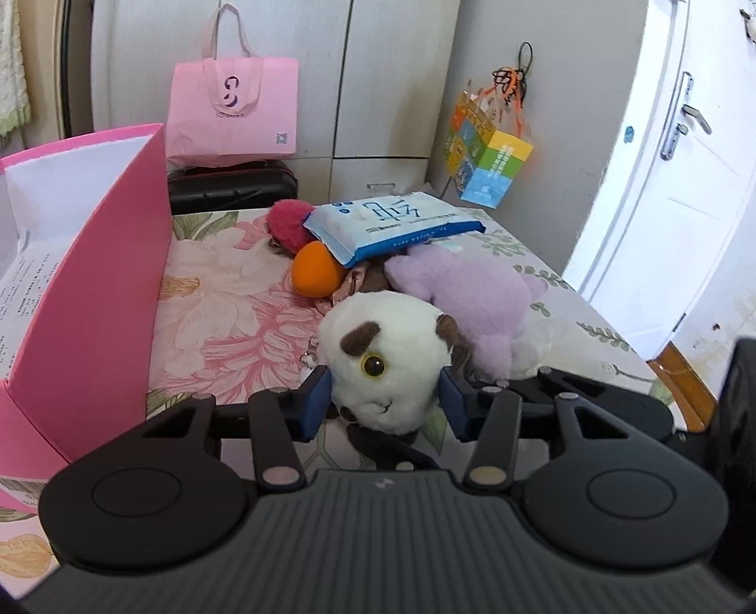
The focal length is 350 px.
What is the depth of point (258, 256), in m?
0.295
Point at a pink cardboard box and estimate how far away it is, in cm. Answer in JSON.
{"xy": [85, 209], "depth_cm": 25.1}
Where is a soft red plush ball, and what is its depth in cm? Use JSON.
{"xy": [287, 216], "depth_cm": 27.6}
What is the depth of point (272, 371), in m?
0.203
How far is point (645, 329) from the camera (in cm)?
99.0
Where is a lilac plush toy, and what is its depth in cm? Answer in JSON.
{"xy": [484, 295], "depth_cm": 21.0}
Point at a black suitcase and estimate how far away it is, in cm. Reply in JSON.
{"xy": [253, 184], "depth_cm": 74.7}
